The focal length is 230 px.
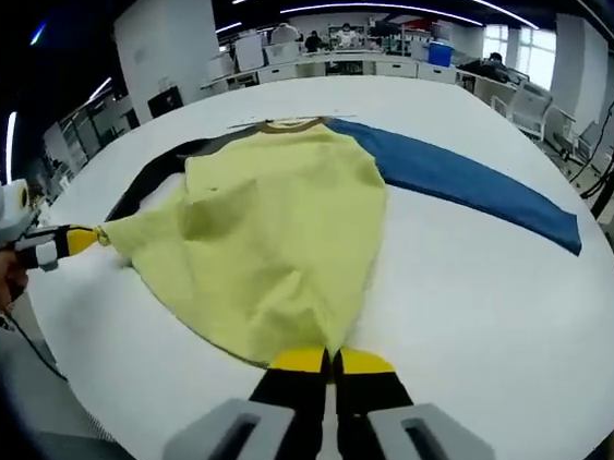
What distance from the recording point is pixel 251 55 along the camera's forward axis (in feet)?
5.881

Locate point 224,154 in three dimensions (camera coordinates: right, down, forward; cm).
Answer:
(-13.7, -12.5, 34.7)

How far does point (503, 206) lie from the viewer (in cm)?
19.3

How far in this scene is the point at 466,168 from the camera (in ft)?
0.816

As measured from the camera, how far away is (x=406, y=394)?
6.1cm

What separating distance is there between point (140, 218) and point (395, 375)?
0.307 metres

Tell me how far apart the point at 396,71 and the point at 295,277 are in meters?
2.285

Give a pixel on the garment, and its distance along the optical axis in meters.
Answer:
(272, 244), 0.169 meters

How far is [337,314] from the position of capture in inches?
4.95

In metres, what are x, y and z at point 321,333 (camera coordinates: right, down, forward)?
(0.007, 0.056, 0.117)

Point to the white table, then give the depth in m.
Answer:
[490, 319], 0.120 m

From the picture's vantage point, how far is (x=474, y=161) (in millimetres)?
260

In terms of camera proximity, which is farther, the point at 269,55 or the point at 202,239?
the point at 269,55

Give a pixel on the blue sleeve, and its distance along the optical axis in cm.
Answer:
(456,183), 22.8 cm

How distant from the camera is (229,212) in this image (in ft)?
0.659

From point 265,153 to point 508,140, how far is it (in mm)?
491

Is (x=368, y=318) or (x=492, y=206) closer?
(x=368, y=318)

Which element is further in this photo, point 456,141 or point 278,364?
point 456,141

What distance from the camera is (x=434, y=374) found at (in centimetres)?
10.7

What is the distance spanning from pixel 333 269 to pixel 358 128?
0.940 feet
